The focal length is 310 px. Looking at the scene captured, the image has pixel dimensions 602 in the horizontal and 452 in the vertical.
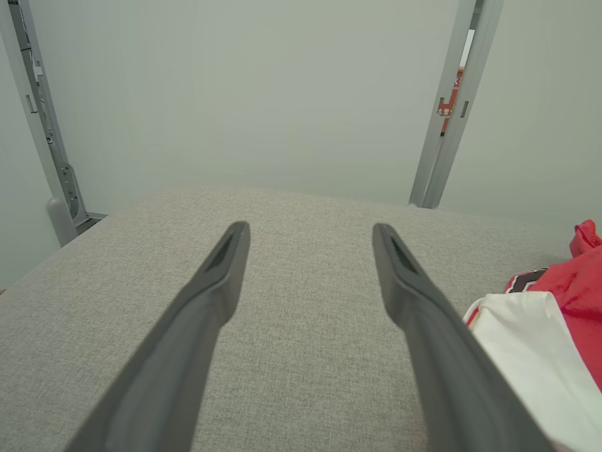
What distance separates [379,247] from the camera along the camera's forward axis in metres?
0.099

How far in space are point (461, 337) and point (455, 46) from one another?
71.8 cm

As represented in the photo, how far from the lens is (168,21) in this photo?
63.8cm

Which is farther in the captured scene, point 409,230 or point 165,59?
point 165,59

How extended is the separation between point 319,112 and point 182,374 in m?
0.701

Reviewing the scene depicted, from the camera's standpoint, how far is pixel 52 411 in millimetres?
193

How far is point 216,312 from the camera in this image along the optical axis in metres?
0.077

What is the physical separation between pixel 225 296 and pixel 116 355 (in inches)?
8.02

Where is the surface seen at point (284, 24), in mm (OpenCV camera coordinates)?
(-34, -419, 617)

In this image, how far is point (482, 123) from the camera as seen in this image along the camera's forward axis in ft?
2.180

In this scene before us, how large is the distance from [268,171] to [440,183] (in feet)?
1.406

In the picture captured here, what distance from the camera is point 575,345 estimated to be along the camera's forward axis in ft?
0.664

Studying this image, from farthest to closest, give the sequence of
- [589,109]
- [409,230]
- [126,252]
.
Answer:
[589,109], [409,230], [126,252]

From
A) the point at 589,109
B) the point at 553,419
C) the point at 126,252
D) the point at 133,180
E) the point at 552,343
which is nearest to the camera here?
the point at 553,419

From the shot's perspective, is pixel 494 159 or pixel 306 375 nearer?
pixel 306 375

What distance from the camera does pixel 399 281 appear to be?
3.18 inches

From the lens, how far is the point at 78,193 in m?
0.892

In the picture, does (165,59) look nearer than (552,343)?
No

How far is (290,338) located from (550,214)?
0.810 metres

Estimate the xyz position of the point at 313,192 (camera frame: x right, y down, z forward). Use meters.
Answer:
(0.032, -0.088, 0.797)

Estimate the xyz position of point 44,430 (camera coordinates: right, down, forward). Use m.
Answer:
(-0.160, 0.129, 0.183)

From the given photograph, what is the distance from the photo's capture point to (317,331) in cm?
25.3

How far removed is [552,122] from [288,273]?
70.4 centimetres
